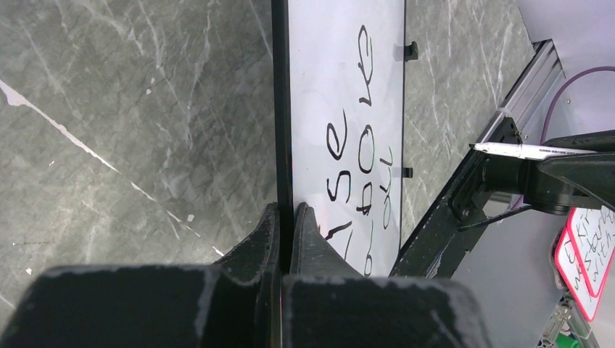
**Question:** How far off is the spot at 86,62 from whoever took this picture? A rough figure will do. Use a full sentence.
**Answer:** The spot at 86,62 has a depth from the camera of 25 cm.

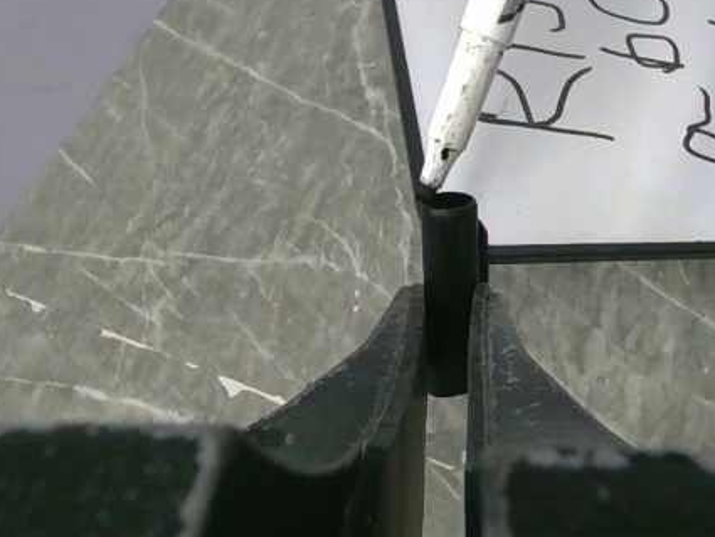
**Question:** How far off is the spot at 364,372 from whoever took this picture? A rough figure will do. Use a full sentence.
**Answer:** The spot at 364,372 has a depth from the camera of 10 cm.

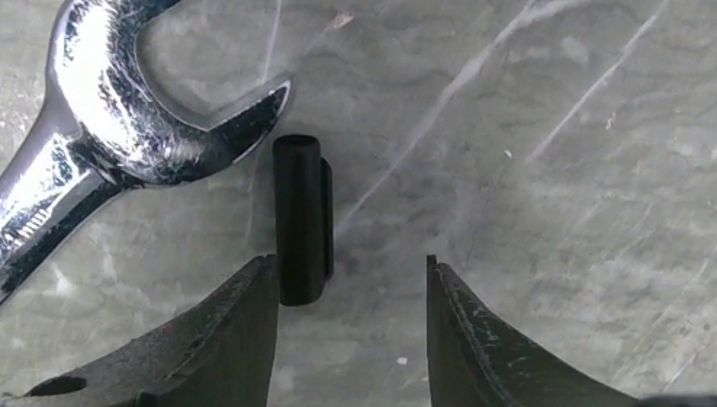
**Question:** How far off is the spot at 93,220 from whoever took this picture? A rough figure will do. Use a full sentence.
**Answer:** The spot at 93,220 has a depth from the camera of 15 cm.

